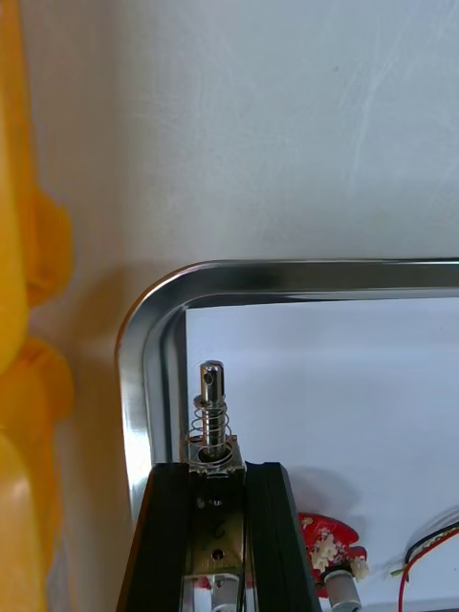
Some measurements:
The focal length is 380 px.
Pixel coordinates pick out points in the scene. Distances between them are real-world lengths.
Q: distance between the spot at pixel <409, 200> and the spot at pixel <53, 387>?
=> Between the spot at pixel <409, 200> and the spot at pixel <53, 387>, the distance is 6.6in.
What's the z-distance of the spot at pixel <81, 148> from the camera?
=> Seen from the camera, the spot at pixel <81, 148> lies at a depth of 5.6in.
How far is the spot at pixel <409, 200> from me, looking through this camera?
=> The camera sees the spot at pixel <409, 200> at a depth of 6.3in.
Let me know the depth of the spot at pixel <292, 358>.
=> The range from the camera to the spot at pixel <292, 358> is 6.9in.
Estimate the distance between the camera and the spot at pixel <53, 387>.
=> The distance from the camera to the spot at pixel <53, 387> is 5.9in.
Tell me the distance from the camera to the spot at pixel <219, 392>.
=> From the viewpoint of this photo, the spot at pixel <219, 392> is 3.9in away.
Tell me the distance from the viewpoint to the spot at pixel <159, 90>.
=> Relative to the camera, the spot at pixel <159, 90> sits at a depth of 5.5in.
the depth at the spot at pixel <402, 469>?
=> The camera is separated from the spot at pixel <402, 469> by 7.9in.
